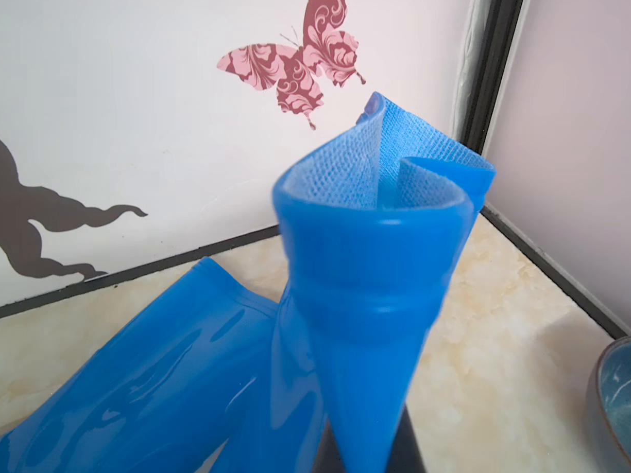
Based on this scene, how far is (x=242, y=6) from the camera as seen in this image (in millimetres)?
367

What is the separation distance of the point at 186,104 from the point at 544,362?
46.4 centimetres

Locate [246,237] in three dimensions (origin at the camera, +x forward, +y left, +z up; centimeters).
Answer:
(50.5, 9.3, 0.2)

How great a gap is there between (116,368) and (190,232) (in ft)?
0.62

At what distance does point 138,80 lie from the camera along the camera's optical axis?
1.243 ft

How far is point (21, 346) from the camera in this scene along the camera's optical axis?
1.300 ft

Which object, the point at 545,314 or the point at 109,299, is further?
the point at 109,299

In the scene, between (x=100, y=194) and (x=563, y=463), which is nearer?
(x=563, y=463)

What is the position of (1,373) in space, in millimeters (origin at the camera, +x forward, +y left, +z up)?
(378, 287, -116)

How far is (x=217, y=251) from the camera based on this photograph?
1.590ft

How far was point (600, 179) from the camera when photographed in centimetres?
39.4

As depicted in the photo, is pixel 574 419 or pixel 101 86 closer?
pixel 574 419

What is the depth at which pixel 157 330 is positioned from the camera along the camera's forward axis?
364mm

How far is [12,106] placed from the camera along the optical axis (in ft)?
1.19

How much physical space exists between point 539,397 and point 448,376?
0.271ft

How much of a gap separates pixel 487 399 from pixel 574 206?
297mm

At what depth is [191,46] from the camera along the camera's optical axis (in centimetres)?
37.5
